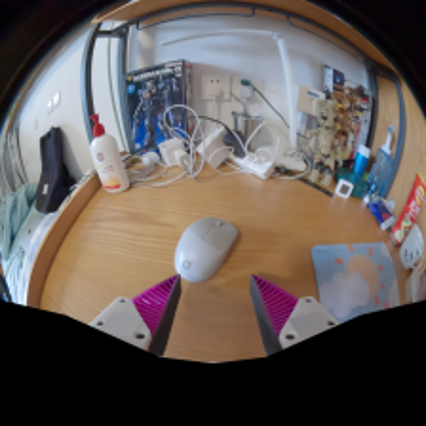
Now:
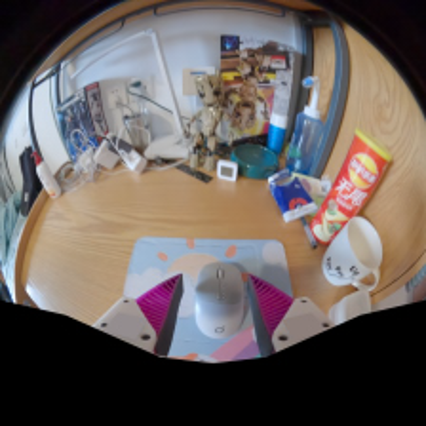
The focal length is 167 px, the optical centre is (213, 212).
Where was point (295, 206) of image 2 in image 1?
[385, 219]
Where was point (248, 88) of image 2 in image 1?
[346, 120]
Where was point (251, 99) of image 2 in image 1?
[347, 130]
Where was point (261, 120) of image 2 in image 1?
[349, 148]
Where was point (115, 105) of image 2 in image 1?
[213, 97]
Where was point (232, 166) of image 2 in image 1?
[350, 185]
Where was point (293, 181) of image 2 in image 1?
[379, 201]
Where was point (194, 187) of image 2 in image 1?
[326, 200]
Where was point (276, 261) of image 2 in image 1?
[387, 256]
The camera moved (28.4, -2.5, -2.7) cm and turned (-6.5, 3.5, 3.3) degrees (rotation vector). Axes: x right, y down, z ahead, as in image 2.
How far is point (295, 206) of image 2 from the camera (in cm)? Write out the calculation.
Match in image 1: (385, 219)
Lens distortion: too large to triangulate
Depth ≈ 29.4 cm
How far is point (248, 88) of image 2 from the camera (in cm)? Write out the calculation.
Match in image 1: (346, 120)
Lens distortion: too large to triangulate
Depth ≈ 32.8 cm
